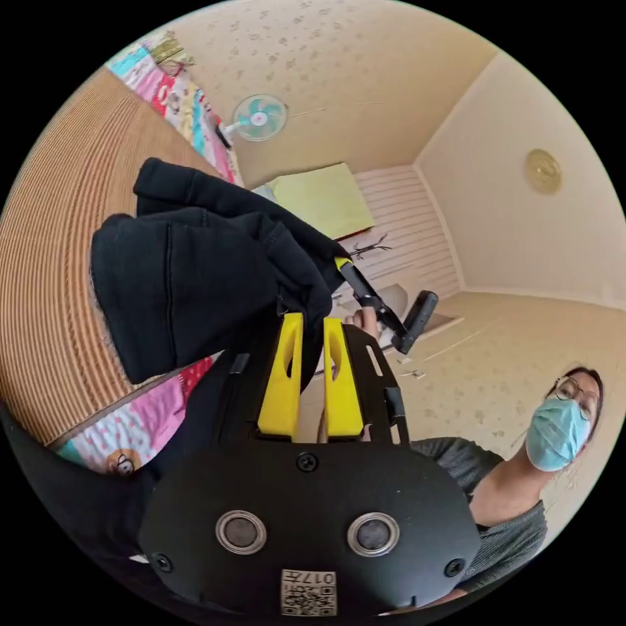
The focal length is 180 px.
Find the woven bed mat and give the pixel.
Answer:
[52,260]

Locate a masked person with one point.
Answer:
(554, 430)

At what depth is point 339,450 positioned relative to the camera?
0.049 m

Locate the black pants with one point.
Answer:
[195, 274]
